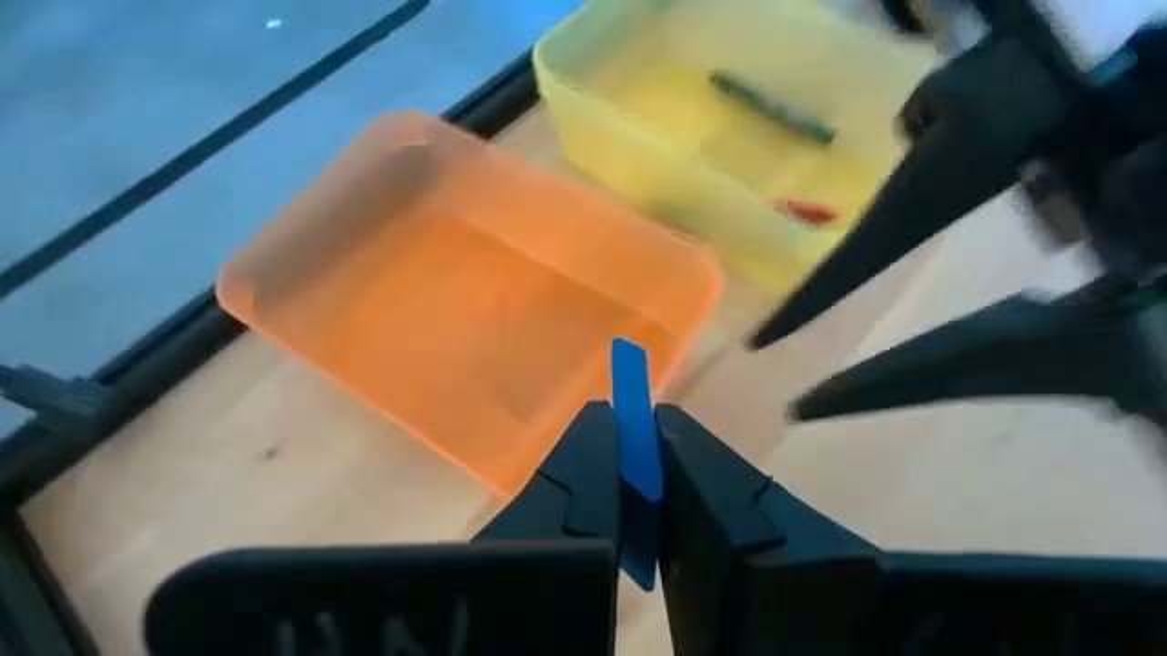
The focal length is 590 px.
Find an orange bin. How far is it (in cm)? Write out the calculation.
Position in the image: (467, 312)
Endpoints: (385, 416), (548, 170)
Span in the image = √((548 - 385)² + (416 - 170)²) = 295 px
Physical span ≈ 14.5 cm
Distance = focal length × physical span / span in the image = 590 × 14.5 / 295 = 29.0 cm
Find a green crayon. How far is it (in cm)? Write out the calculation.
Position in the image: (775, 110)
Endpoints: (710, 77), (833, 141)
Span in the image = √((833 - 710)² + (141 - 77)²) = 139 px
Physical span ≈ 8.8 cm
Distance = focal length × physical span / span in the image = 590 × 8.8 / 139 = 37.4 cm
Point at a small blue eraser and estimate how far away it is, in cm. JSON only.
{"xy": [631, 410], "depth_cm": 9.8}
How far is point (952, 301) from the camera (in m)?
0.309
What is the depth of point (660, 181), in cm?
30.7
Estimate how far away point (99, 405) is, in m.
0.283
